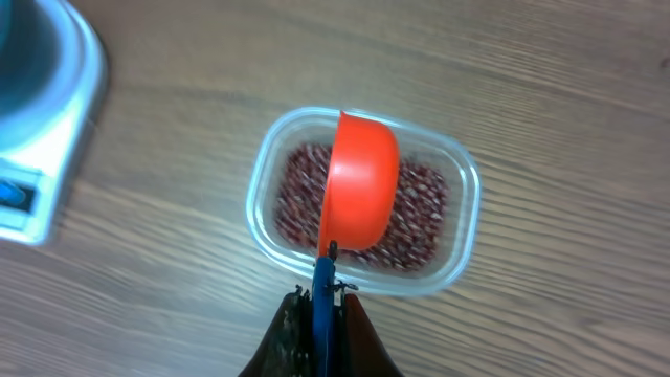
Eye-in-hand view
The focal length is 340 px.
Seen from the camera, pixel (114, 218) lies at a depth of 30 cm.
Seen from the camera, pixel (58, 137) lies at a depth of 29 cm.
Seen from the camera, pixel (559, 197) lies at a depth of 31 cm.
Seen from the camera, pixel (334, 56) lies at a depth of 33 cm.
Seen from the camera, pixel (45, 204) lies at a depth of 29 cm.
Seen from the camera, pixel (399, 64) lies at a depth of 33 cm.
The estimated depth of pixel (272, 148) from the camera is 24 cm.
